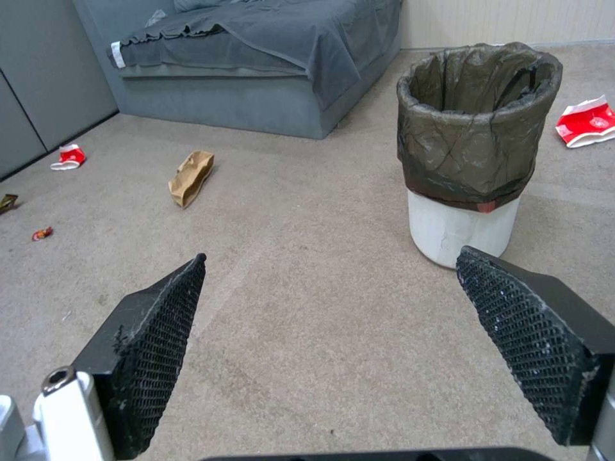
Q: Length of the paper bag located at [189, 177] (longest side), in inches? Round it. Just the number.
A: 7
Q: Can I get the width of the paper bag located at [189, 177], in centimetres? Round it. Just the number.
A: 9
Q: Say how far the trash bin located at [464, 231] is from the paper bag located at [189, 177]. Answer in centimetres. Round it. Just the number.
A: 85
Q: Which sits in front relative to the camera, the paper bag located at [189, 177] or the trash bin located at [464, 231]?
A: trash bin
